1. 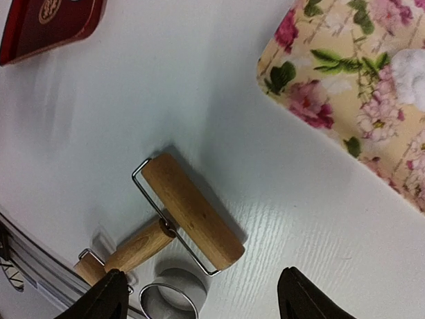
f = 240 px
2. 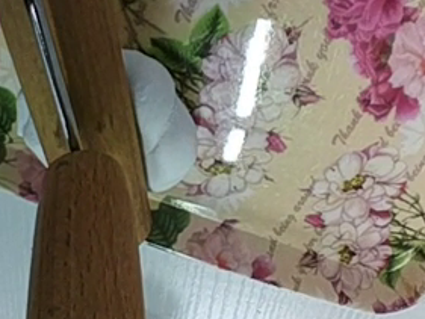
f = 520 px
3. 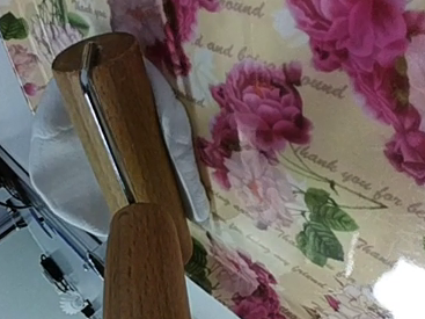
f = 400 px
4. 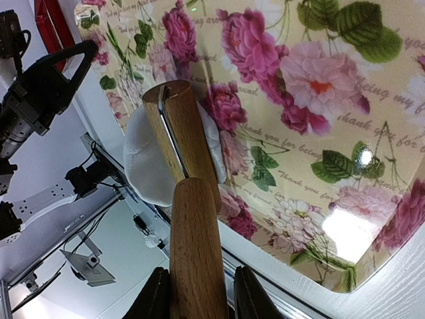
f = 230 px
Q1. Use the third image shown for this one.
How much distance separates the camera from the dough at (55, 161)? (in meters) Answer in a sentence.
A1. The estimated depth of the dough at (55, 161) from the camera is 0.151 metres.

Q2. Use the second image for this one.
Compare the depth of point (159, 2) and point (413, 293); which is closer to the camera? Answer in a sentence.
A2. Between point (413, 293) and point (159, 2), the nearer to the camera turns out to be point (159, 2).

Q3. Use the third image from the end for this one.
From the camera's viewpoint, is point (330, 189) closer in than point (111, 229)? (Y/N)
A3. N

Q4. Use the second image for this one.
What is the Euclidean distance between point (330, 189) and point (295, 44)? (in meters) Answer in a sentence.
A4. The 3D distance between point (330, 189) and point (295, 44) comes to 0.061 metres.

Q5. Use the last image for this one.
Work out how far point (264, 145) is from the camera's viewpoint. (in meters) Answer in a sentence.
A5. The range from the camera to point (264, 145) is 0.125 metres.

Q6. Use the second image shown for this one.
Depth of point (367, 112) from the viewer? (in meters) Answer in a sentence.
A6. Point (367, 112) lies at roughly 0.176 metres from the camera.

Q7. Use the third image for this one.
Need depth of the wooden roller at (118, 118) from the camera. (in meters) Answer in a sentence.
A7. The camera is separated from the wooden roller at (118, 118) by 0.121 metres.

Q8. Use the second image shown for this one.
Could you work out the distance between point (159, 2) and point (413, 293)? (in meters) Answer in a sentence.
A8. The distance separating point (159, 2) and point (413, 293) is roughly 0.158 metres.

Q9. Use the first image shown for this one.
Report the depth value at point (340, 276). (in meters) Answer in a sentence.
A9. Point (340, 276) appears at a camera distance of 0.177 metres.

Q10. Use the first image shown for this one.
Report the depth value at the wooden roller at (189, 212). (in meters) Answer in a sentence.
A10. The wooden roller at (189, 212) has a depth from the camera of 0.180 metres.

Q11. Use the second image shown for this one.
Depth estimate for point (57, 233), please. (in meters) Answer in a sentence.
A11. Point (57, 233) sits 0.107 metres from the camera.

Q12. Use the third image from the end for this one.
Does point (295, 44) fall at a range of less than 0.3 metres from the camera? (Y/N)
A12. Y

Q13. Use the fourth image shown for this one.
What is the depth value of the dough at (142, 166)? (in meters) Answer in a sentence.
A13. In camera coordinates, the dough at (142, 166) has a depth of 0.159 metres.

